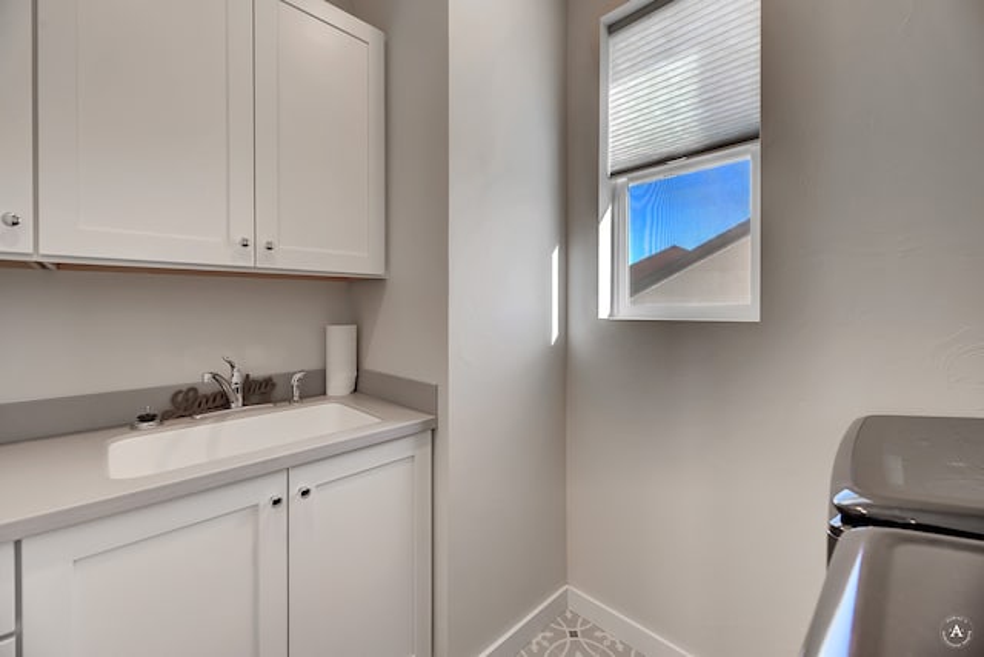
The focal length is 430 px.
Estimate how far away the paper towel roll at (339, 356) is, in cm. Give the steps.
Edge pixels: (341, 324), (341, 396)
True size ≈ 28.2 cm
Size in pixels = 396 − 324 = 72 px
Distance from the camera = focal length × true size ÷ size in pixels = 430 × 28.2 ÷ 72 = 168.4 cm
